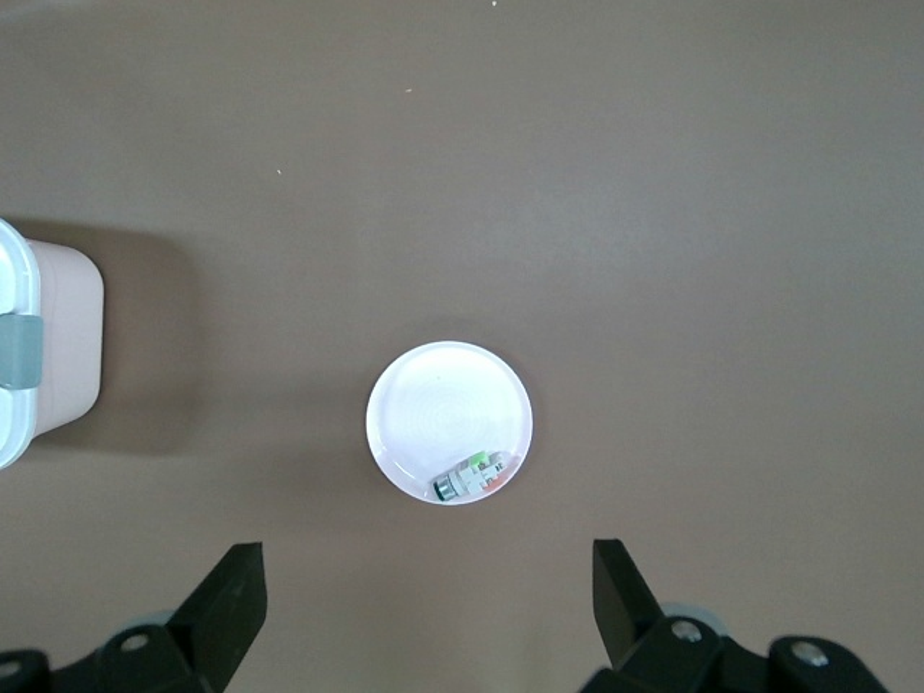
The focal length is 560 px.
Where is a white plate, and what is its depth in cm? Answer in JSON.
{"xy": [448, 403], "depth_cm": 63.0}
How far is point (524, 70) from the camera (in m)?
0.598
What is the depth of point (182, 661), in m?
0.103
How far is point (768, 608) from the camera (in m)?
0.649
